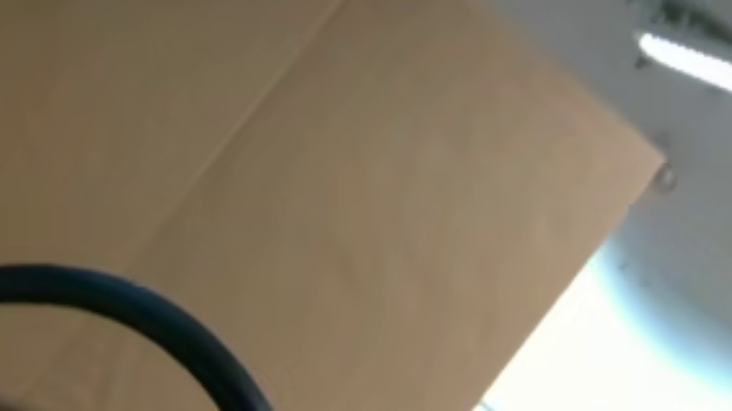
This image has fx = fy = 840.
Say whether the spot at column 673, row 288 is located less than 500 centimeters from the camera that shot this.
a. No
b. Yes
b
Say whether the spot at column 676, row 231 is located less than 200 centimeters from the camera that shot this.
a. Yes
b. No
b
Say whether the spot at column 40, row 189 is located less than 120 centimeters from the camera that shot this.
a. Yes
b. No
a
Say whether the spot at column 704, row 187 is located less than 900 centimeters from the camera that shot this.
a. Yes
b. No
a
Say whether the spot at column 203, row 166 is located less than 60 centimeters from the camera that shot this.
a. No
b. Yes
a
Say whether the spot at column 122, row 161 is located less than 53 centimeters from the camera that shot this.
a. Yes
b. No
b
